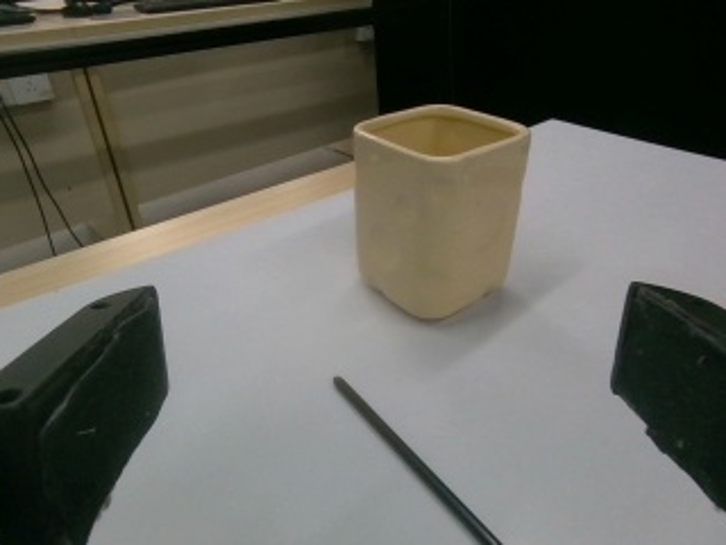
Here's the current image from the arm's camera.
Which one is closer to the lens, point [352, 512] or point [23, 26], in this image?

point [352, 512]

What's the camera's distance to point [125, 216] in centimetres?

142.9 cm

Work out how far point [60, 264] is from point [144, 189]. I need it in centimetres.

113.6 cm

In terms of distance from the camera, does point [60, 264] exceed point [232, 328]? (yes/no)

yes

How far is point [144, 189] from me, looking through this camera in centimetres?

144.4 cm

